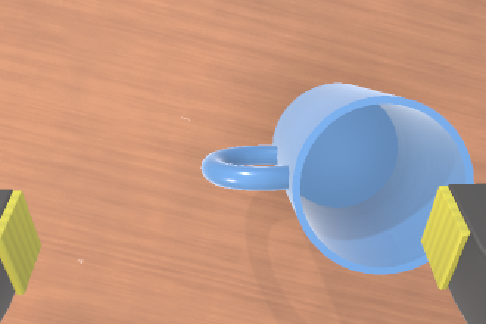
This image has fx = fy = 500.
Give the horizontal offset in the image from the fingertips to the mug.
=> 6.8 cm to the right
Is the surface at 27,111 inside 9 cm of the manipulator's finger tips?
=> No
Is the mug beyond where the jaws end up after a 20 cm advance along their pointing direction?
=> No
